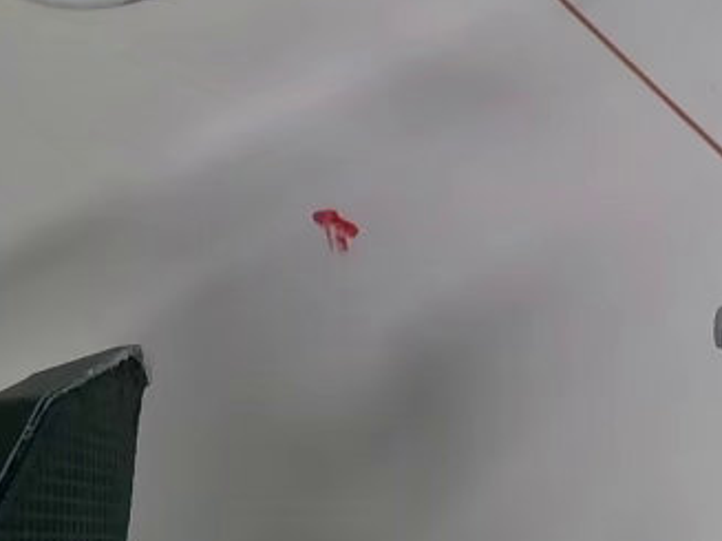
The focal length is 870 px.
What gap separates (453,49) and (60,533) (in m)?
0.23

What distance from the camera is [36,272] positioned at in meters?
0.20

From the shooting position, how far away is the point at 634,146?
0.28 m

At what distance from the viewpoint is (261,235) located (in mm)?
225

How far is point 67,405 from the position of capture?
0.08 m

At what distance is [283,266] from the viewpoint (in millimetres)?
222

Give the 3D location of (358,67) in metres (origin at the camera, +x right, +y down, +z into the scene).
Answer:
(0.000, -0.061, 0.260)

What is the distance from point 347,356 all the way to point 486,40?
0.414ft

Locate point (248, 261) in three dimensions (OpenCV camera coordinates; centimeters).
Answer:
(-2.8, -0.2, 22.0)

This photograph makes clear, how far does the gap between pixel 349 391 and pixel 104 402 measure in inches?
4.72

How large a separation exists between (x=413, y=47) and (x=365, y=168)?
0.168 ft

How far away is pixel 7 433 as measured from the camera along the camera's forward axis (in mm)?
74

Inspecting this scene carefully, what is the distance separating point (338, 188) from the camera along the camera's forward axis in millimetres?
239

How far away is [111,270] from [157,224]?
1.8 cm

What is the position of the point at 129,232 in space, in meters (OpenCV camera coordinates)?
(-0.057, -0.009, 0.214)

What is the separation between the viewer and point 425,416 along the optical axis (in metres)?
0.21

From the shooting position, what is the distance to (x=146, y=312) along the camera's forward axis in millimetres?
205
